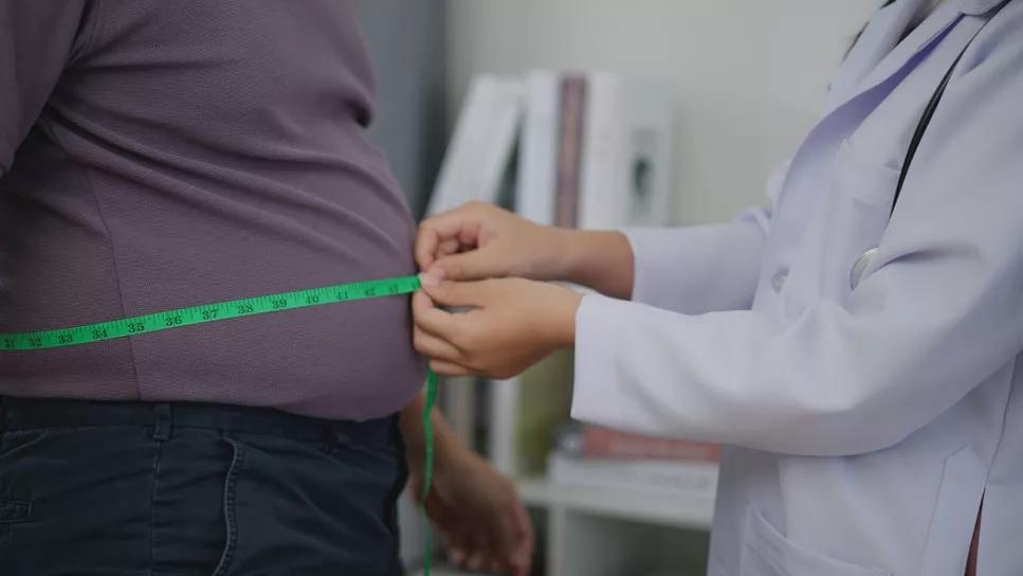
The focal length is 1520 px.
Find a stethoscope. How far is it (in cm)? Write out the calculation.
Position in the image: (910, 154)
Opposite edges: (851, 287), (1003, 3)
Size in the image = √((1003 - 851)² + (287 - 3)²) = 322 px
Actual size ≈ 20.5 cm
Distance from the camera = focal length · actual size / size in the image = 1520 · 20.5 / 322 = 96.8 cm
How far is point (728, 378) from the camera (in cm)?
96.0
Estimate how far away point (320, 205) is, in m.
0.98
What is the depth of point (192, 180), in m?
0.94
